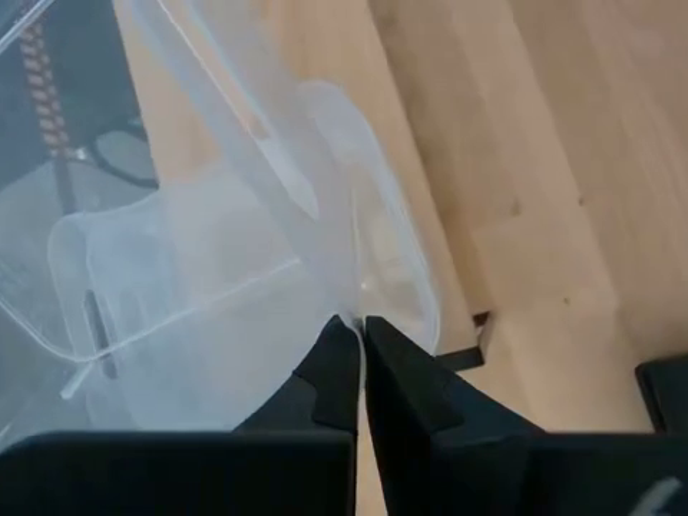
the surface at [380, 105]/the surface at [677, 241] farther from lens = surface at [677, 241]
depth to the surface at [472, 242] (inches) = 16.9
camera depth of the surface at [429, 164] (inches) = 17.4
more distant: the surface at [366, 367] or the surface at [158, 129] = surface at [158, 129]
